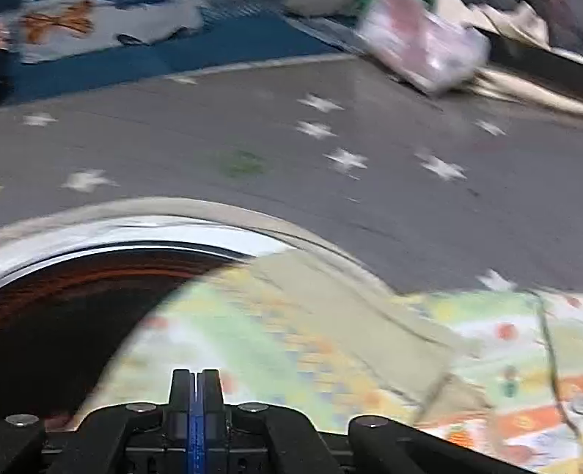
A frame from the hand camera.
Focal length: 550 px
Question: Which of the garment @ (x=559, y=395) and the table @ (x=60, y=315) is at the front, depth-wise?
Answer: the garment

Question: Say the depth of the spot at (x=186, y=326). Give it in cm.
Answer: 19.1 cm

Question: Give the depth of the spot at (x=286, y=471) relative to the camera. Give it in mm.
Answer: 79 mm

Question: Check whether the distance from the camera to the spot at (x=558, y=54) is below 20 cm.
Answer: no

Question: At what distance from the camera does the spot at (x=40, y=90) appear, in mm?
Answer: 1217 mm

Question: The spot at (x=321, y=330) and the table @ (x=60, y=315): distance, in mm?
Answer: 131 mm

